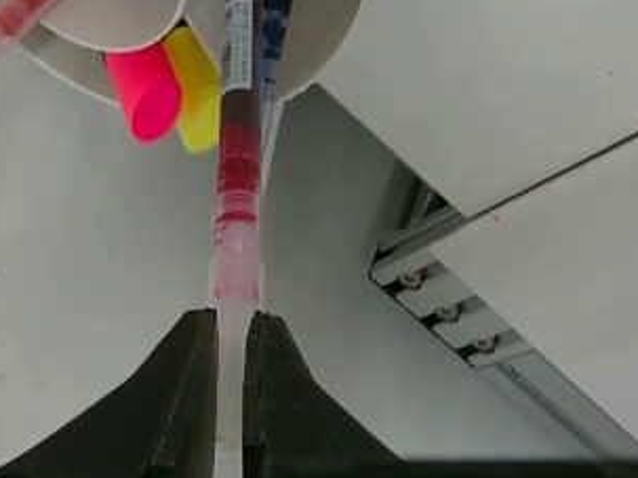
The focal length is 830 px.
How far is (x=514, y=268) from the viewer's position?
410 millimetres

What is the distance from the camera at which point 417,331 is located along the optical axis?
476 mm

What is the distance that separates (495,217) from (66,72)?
0.21m

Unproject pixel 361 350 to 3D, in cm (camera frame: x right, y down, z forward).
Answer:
(2.2, 6.0, 44.9)

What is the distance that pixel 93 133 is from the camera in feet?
1.31

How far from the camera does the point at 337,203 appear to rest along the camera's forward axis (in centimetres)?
47.6

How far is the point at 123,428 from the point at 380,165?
421 mm

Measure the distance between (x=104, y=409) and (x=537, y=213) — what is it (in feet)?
1.02

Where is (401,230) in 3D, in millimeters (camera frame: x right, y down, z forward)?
(45, -5, 460)

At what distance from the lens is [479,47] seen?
1.093 ft

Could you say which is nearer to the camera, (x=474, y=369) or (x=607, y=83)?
(x=607, y=83)

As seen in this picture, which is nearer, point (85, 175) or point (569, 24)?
point (569, 24)

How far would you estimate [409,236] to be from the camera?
45.0 centimetres

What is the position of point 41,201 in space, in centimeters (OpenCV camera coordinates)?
(-12.7, -1.7, 36.9)

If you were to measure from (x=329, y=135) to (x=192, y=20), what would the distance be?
25.7 centimetres

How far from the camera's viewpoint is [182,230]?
41.4cm

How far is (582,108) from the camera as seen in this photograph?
0.34m

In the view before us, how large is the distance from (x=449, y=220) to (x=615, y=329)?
0.10 meters

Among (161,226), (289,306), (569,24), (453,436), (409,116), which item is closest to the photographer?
(569,24)

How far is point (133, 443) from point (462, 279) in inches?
13.81

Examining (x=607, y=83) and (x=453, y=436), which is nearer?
(x=607, y=83)

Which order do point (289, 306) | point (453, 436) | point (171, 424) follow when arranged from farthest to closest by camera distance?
1. point (453, 436)
2. point (289, 306)
3. point (171, 424)

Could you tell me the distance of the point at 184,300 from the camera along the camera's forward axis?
40.1 cm
